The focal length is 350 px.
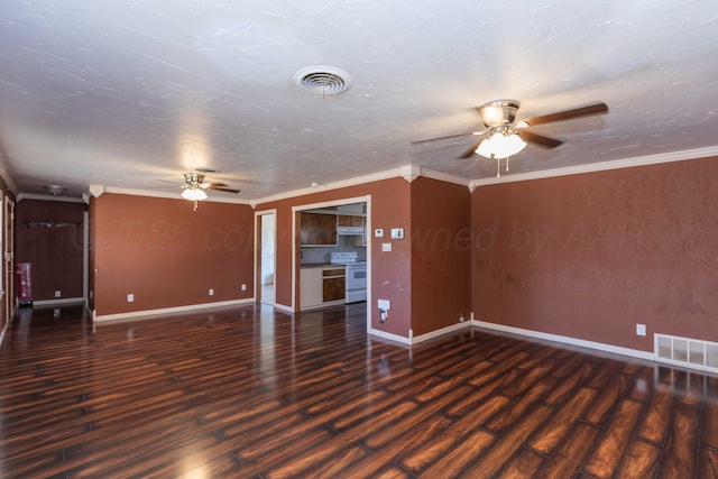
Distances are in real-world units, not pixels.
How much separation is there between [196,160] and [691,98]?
4457 mm

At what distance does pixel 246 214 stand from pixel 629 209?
6581 millimetres

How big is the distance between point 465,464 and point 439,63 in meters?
2.33

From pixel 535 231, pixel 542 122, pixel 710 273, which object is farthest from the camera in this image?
pixel 535 231

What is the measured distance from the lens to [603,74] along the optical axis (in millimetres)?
2047

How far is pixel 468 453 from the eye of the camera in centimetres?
223

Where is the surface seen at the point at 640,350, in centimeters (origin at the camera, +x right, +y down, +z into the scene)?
(322, 127, 404)

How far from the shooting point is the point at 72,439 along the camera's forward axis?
2.38 meters

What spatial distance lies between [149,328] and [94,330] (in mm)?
758

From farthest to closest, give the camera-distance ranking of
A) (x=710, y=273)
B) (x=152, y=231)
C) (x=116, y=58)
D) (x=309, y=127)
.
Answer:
(x=152, y=231) → (x=710, y=273) → (x=309, y=127) → (x=116, y=58)

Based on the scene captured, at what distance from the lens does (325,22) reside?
5.12 ft

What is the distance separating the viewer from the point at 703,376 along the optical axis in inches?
137

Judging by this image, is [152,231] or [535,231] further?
[152,231]

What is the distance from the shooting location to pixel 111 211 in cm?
600

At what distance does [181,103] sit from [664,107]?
134 inches

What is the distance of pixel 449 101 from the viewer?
7.90 ft

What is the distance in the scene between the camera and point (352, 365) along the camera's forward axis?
380cm

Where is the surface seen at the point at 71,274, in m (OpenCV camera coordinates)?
(-6.21, 0.75, 7.62)

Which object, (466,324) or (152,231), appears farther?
(152,231)

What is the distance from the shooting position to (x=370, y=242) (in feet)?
16.7

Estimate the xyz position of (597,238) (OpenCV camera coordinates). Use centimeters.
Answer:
(294, -1, 436)

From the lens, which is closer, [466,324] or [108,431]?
[108,431]

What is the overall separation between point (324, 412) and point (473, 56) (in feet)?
8.61
